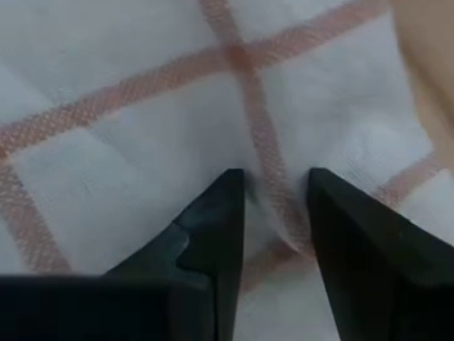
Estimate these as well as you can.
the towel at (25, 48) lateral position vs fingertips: left 6 cm
